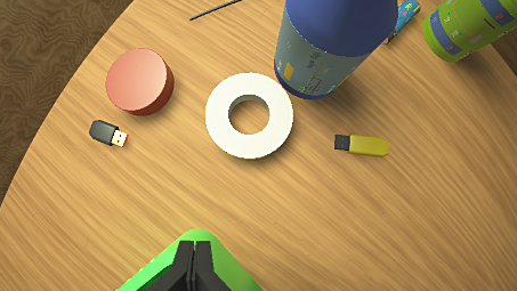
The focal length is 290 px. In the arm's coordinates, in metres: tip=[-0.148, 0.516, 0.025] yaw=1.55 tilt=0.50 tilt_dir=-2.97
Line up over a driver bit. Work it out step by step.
Driver bit: pixel (228, 3)
Going straight down, the gripper lands at: (221, 217)
Error right in the image: about 0.003 m
Error up in the image: about 0.191 m
Image right, in the arm's axes = (cos(yaw), sin(yaw)) = (cos(1.55), sin(1.55)) = (0.021, 1.000)
Image up, in the arm's axes = (-sin(yaw), cos(yaw)) = (-1.000, 0.021)
Move = error right * image right + error up * image up = 0.003 * (0.021, 1.000) + 0.191 * (-1.000, 0.021) = (-0.191, 0.007) m
New position = tip + move = (-0.148, 0.516) + (-0.191, 0.007) = (-0.339, 0.523) m
Length of the move = sqrt((-0.191)^2 + 0.007^2) = 0.191 m
Lined up before moving (within 0.02 m)? 0.191 >= 0.02, so no
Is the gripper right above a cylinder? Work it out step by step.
Cylinder: pixel (139, 82)
Going straight down, the gripper lands at: (221, 217)
Error right in the image: about -0.065 m
Error up in the image: about 0.109 m
Image right, in the arm's axes = (cos(yaw), sin(yaw)) = (cos(1.55), sin(1.55)) = (0.021, 1.000)
Image up, in the arm's axes = (-sin(yaw), cos(yaw)) = (-1.000, 0.021)
Move = error right * image right + error up * image up = -0.065 * (0.021, 1.000) + 0.109 * (-1.000, 0.021) = (-0.110, -0.063) m
New position = tip + move = (-0.148, 0.516) + (-0.110, -0.063) = (-0.258, 0.453) m
Length of the move = sqrt((-0.110)^2 + (-0.063)^2) = 0.127 m
Lined up (within 0.02 m)? 0.127 >= 0.02, so no
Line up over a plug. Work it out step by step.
Plug: pixel (107, 134)
Going straight down, the gripper lands at: (221, 217)
Error right in the image: about -0.099 m
Error up in the image: about 0.069 m
Image right, in the arm's axes = (cos(yaw), sin(yaw)) = (cos(1.55), sin(1.55)) = (0.021, 1.000)
Image up, in the arm's axes = (-sin(yaw), cos(yaw)) = (-1.000, 0.021)
Move = error right * image right + error up * image up = -0.099 * (0.021, 1.000) + 0.069 * (-1.000, 0.021) = (-0.071, -0.098) m
New position = tip + move = (-0.148, 0.516) + (-0.071, -0.098) = (-0.219, 0.418) m
Length of the move = sqrt((-0.071)^2 + (-0.098)^2) = 0.121 m
Lined up before moving (within 0.02 m)? 0.121 >= 0.02, so no
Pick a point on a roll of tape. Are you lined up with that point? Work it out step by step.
Roll of tape: pixel (240, 94)
Going straight down, the gripper lands at: (221, 217)
Error right in the image: about 0.015 m
Error up in the image: about 0.097 m
Image right, in the arm's axes = (cos(yaw), sin(yaw)) = (cos(1.55), sin(1.55)) = (0.021, 1.000)
Image up, in the arm's axes = (-sin(yaw), cos(yaw)) = (-1.000, 0.021)
Move = error right * image right + error up * image up = 0.015 * (0.021, 1.000) + 0.097 * (-1.000, 0.021) = (-0.097, 0.017) m
New position = tip + move = (-0.148, 0.516) + (-0.097, 0.017) = (-0.245, 0.533) m
Length of the move = sqrt((-0.097)^2 + 0.017^2) = 0.098 m
Lined up (within 0.02 m)? 0.098 >= 0.02, so no
